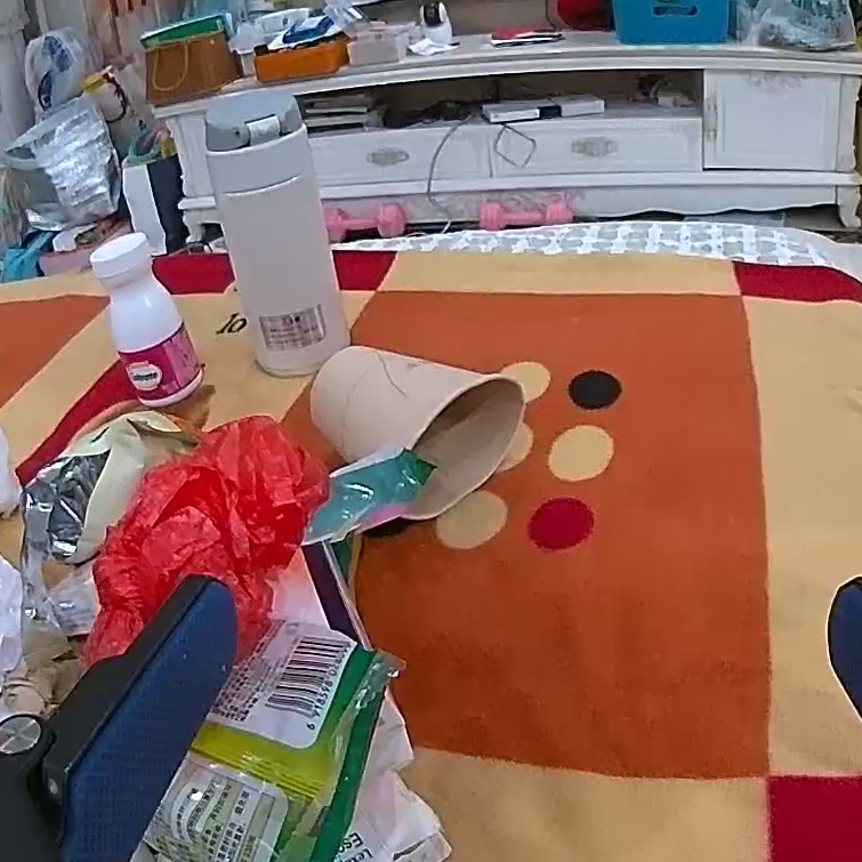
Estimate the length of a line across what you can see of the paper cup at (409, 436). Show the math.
Actual size ≈ 9.8 cm
Endpoints: (312, 416), (502, 456)
Apparent size = sqrt((502 - 312)^2 + (456 - 416)^2) = 194 px
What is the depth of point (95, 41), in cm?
203.4
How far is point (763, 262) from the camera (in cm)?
51.1
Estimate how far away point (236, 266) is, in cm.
40.9
